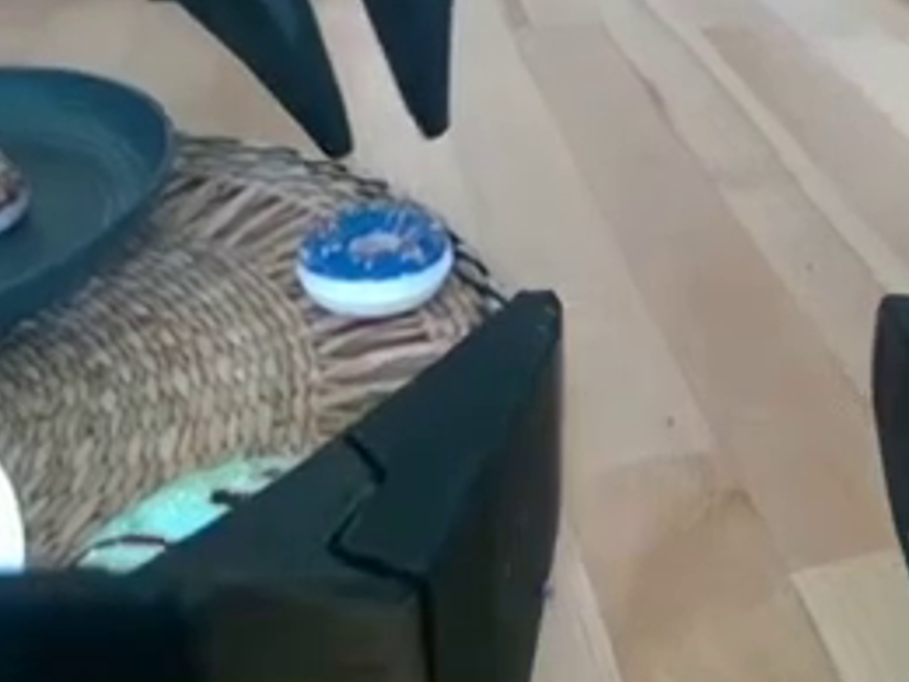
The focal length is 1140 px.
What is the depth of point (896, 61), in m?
0.557
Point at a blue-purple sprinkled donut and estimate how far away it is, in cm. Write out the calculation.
Location: (372, 260)
Opposite edges: (298, 258), (452, 258)
Span in the image = 452 - 298 = 154 px
True span ≈ 5.0 cm
Depth = focal length × true span / span in the image = 1140 × 5.0 / 154 = 37.0 cm
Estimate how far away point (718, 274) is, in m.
0.393
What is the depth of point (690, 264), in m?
0.400
